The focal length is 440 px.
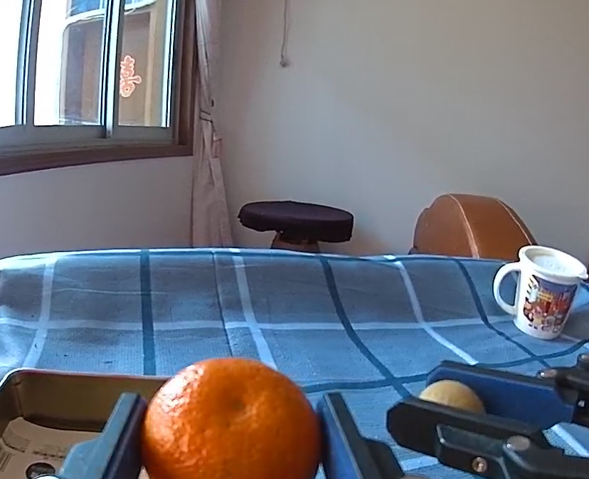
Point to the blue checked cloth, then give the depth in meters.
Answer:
[243,304], 0.449 meters

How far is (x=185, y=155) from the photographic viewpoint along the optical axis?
93.56 inches

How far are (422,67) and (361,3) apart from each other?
53.5 centimetres

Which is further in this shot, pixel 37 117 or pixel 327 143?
pixel 327 143

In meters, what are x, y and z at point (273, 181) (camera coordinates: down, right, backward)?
(-0.358, -0.125, -2.686)

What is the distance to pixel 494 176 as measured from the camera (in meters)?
2.419

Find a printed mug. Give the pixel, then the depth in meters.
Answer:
(541, 297), 0.482 meters

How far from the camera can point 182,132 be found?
236.3 centimetres

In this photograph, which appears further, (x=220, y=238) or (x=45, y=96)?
(x=220, y=238)

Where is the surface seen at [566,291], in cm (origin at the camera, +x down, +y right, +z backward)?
(5.2, 34.6, -46.9)

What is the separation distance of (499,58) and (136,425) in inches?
110.06

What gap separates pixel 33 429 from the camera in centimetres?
22.9

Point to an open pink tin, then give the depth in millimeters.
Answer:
[29,385], 233 millimeters

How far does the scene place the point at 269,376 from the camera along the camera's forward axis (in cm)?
10.7

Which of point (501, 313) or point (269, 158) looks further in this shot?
point (269, 158)

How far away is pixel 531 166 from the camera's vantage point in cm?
235.8

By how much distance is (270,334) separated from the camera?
1.374 feet

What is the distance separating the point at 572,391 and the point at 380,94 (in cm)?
255.3

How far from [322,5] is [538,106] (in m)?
1.433

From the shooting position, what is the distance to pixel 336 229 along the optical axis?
2.194m
